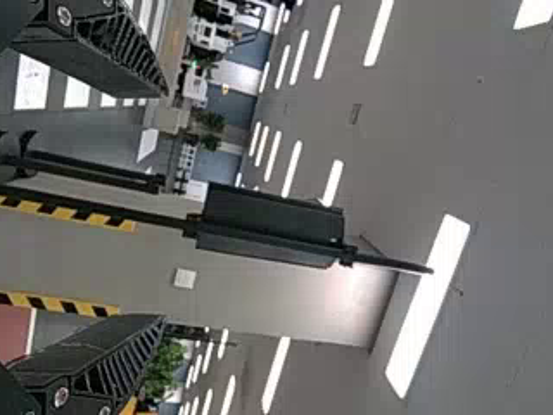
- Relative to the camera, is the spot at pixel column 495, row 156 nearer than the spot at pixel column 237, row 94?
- Yep
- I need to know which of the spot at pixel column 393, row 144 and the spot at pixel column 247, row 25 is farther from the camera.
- The spot at pixel column 247, row 25
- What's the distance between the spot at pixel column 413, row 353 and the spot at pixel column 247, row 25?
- About 8.87 metres
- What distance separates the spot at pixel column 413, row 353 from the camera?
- About 2.37 metres
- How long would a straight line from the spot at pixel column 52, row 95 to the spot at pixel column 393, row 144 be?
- About 2.61 metres
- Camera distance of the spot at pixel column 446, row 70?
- About 2.68 metres
